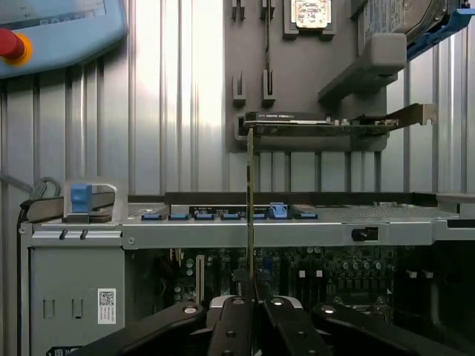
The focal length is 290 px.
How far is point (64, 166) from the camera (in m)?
0.36
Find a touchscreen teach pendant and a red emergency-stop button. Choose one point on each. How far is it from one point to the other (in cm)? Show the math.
Touchscreen teach pendant: at (47, 35), depth ≈ 32.6 cm
Red emergency-stop button: at (12, 46), depth ≈ 30.5 cm
Offset across the image ≈ 3.2 cm
Depth offset = 32.6 - 30.5 = 2.1 cm
Straight-line distance = √(offset across the image² + depth offset²) = √(3.2² + 2.1²) = 3.8 cm
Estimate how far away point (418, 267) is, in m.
0.36
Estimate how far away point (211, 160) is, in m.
0.37
